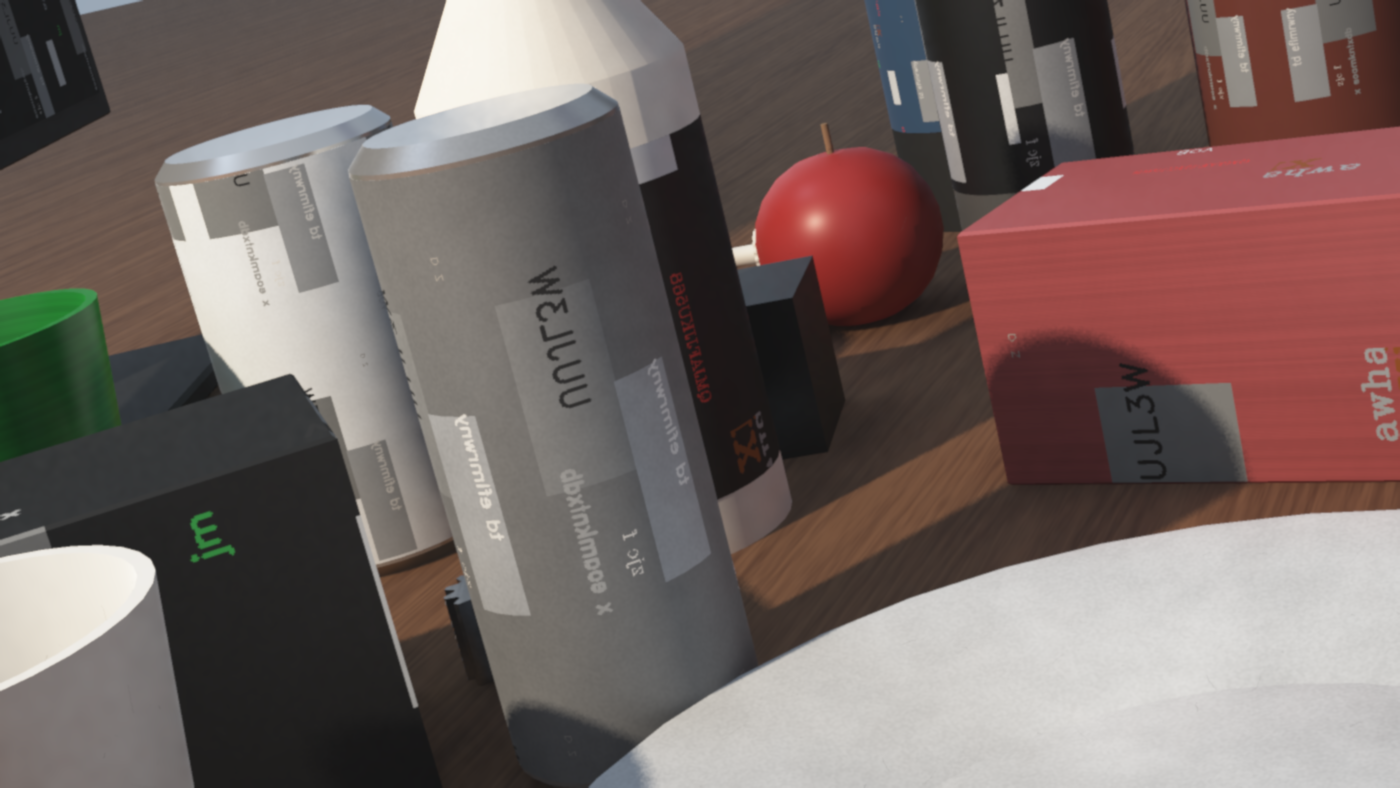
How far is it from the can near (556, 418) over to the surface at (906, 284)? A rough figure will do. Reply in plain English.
Roughly 31 centimetres in a straight line.
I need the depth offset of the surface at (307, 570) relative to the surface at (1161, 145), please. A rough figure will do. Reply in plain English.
Approximately -46 centimetres.
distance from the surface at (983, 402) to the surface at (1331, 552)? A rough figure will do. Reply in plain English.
Straight line: 19 centimetres.
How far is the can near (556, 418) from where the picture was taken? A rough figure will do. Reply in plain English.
Approximately 38 centimetres.
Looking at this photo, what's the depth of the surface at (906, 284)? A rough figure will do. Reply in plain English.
It's 67 centimetres away.
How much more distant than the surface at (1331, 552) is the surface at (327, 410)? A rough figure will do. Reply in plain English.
The surface at (327, 410) sits 15 centimetres further back.
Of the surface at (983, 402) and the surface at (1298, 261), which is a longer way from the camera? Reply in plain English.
The surface at (983, 402) is the more distant one.
